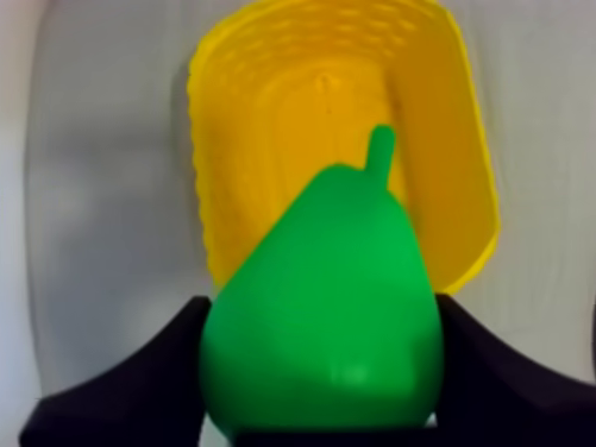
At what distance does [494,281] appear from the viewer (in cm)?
39.0

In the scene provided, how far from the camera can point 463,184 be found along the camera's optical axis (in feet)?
1.021

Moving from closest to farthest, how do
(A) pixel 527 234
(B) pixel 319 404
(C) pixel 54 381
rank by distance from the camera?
(B) pixel 319 404, (A) pixel 527 234, (C) pixel 54 381

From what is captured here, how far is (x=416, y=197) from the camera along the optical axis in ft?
1.253

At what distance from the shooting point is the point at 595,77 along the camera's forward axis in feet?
1.252

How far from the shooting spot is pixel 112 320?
414 millimetres

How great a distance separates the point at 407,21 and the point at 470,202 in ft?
0.466

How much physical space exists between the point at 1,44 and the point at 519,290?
1.875 ft

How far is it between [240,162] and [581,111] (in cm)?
33.2

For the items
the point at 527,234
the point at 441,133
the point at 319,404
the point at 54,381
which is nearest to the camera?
the point at 319,404

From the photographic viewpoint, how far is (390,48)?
35.8 cm

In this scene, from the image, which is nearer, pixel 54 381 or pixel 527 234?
pixel 527 234

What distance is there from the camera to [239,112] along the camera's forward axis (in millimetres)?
372

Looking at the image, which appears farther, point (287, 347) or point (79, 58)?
point (79, 58)

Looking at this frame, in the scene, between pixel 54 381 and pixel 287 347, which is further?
pixel 54 381

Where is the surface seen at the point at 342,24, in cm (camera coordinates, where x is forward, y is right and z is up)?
(33.5, 3.4, 15.6)

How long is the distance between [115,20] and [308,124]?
0.771 feet

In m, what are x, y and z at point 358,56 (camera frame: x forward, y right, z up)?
(0.383, 0.053, 0.147)

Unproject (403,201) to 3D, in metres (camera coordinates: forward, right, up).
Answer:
(0.388, 0.091, 0.019)

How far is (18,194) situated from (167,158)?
7.00 inches

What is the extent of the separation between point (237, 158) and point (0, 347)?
0.307 m

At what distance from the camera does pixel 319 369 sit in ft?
0.310

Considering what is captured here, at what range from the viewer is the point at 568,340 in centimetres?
38.1
